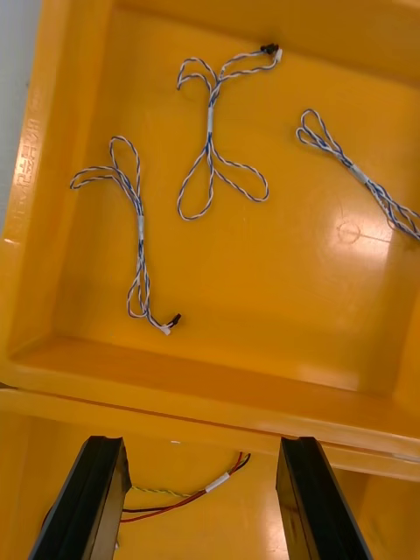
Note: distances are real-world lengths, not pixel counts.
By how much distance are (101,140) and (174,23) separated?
110 mm

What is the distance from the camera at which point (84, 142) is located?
0.269 m

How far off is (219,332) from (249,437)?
0.087m

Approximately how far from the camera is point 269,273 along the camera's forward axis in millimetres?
290

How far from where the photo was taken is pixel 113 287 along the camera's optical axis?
0.925ft

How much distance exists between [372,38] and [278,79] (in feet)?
0.238

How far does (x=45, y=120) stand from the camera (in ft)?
0.694

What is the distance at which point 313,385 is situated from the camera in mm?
296

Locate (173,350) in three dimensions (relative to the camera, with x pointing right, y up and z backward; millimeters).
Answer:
(-24, -59, -289)

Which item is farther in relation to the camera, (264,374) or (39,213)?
(264,374)

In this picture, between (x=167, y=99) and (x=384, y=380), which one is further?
(x=384, y=380)

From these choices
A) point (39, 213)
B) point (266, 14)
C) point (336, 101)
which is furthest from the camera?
point (336, 101)

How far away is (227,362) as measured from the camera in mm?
292

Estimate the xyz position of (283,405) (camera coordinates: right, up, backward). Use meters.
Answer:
(0.058, -0.090, -0.245)

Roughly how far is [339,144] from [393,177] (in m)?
0.055

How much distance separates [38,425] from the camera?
0.284m

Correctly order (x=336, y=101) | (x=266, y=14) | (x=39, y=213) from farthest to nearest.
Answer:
(x=336, y=101) > (x=266, y=14) > (x=39, y=213)

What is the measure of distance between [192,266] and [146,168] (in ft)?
0.286

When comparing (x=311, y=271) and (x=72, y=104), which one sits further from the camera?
(x=311, y=271)

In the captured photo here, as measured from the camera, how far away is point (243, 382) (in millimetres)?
271

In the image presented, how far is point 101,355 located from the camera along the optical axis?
263 mm

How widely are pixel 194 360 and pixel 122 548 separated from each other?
0.177 m

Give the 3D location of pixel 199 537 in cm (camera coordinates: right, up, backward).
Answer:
(-0.2, -22.8, -30.1)
